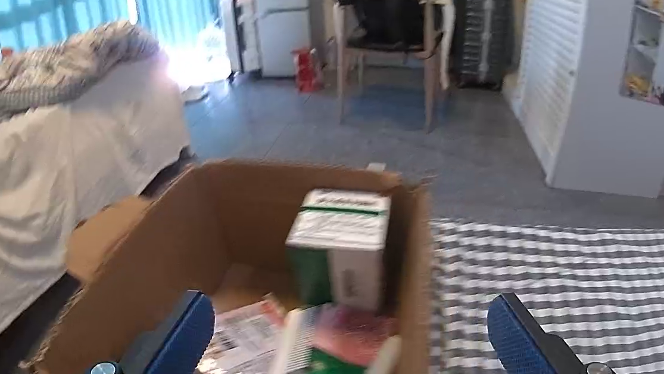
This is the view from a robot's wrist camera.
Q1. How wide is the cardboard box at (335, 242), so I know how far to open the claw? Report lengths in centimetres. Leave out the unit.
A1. 7.9

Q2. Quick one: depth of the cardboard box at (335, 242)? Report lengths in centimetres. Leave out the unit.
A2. 29.4

